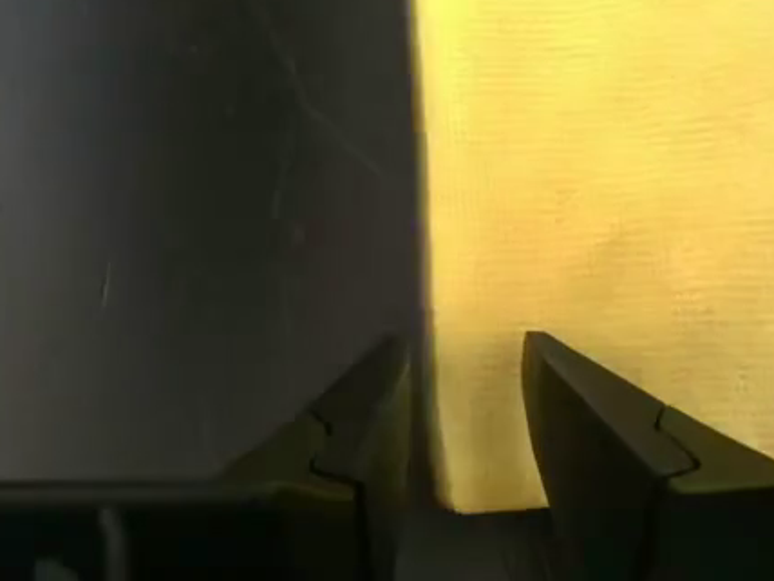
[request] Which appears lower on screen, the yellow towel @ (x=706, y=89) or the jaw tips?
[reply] the jaw tips
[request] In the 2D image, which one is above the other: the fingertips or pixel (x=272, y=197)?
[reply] pixel (x=272, y=197)
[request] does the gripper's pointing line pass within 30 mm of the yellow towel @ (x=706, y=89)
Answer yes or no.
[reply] no
